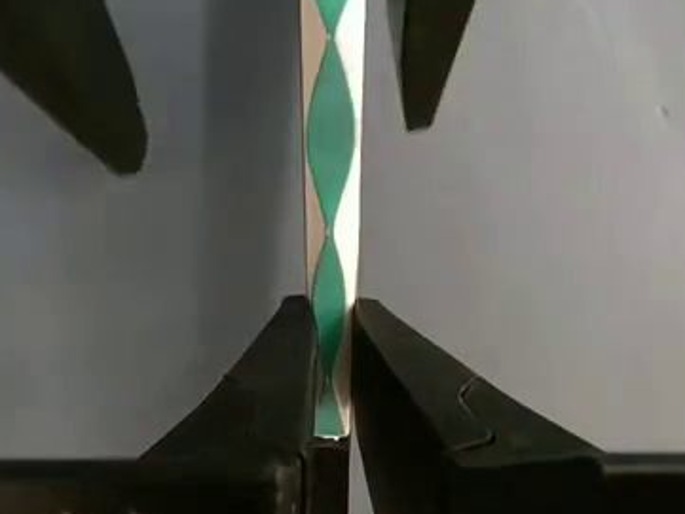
<question>the depth at the surface at x=350, y=65?</question>
<answer>Roughly 10.5 cm.</answer>
<question>the depth at the surface at x=564, y=287?</question>
<answer>Roughly 13.9 cm.</answer>
<question>the depth at the surface at x=431, y=459?</question>
<answer>Roughly 6.9 cm.</answer>
<question>the depth at the surface at x=475, y=226?</question>
<answer>Roughly 13.5 cm.</answer>
<question>the depth at the surface at x=613, y=10?</question>
<answer>Roughly 14.6 cm.</answer>
<question>the depth at the surface at x=545, y=429?</question>
<answer>Roughly 6.9 cm.</answer>
<question>How far does the surface at x=350, y=65 sit from the surface at x=564, y=287?</question>
<answer>Roughly 6.9 cm.</answer>
<question>The surface at x=475, y=226 and the surface at x=545, y=429: distance?</question>
<answer>Roughly 7.1 cm.</answer>
